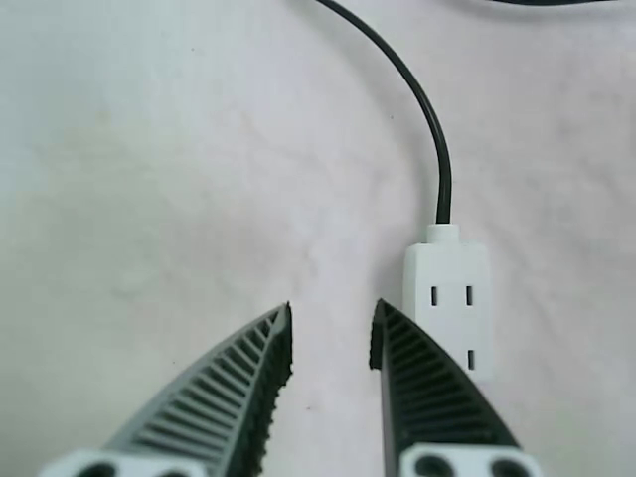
> I want to know how far the point at <122, 61> is from the camera.
A) 22.8 inches
B) 7.4 inches
C) 13.0 inches
D) 40.0 inches
B)
> How far away from the viewer does the point at <308, 178> sit?
A) 12.4 inches
B) 7.0 inches
C) 4.0 inches
D) 21.7 inches
B)
> Distance, the point at <352, 291> to the point at <516, 104>?
A) 3.7 inches
B) 7.4 inches
A)
> The point at <561, 119> or the point at <442, 457>: which one is nearer the camera?
A) the point at <442, 457>
B) the point at <561, 119>
A)
> What is the depth value of the point at <516, 104>?
A) 6.8 inches
B) 12.4 inches
A)
